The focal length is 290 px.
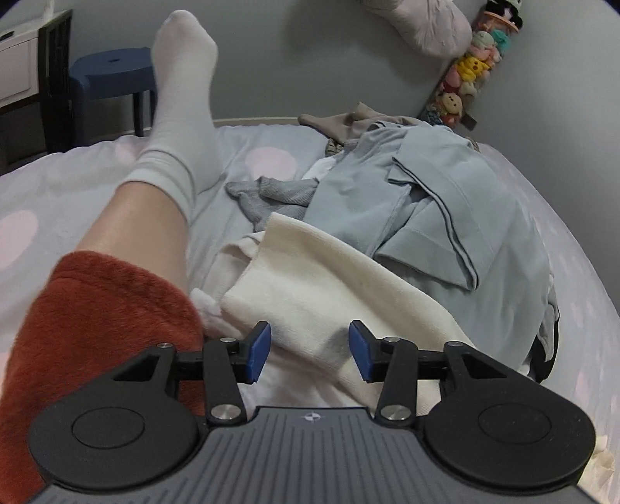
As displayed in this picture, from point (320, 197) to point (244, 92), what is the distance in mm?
1062

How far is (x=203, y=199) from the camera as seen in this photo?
26.5 cm

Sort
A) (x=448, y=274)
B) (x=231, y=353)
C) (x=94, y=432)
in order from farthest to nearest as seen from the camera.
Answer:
1. (x=448, y=274)
2. (x=231, y=353)
3. (x=94, y=432)

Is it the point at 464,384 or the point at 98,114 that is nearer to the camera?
the point at 464,384

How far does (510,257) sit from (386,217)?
120mm

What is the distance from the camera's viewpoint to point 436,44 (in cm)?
112.7

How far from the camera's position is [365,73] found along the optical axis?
1272 mm

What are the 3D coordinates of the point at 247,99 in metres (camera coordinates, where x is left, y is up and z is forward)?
(0.279, 0.686, 1.088)

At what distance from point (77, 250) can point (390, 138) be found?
0.305 m

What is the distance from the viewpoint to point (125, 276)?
0.439 ft

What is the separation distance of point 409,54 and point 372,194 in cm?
160.4

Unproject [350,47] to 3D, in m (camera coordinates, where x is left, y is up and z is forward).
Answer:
(-0.180, 0.992, 1.086)

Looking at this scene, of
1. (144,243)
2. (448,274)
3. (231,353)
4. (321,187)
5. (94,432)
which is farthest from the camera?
(321,187)

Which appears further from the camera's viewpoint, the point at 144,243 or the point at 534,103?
the point at 534,103

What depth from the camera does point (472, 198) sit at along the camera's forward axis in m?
0.214

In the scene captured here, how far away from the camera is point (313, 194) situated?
0.272 m

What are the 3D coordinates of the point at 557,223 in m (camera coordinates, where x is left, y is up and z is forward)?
(-0.888, 0.127, 0.759)

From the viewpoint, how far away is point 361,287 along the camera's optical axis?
0.188m

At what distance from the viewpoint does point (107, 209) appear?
0.172 m

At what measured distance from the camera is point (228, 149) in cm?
33.1

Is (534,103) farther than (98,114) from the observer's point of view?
Yes

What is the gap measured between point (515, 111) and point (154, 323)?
217.9 cm

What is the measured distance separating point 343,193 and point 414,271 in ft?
0.322
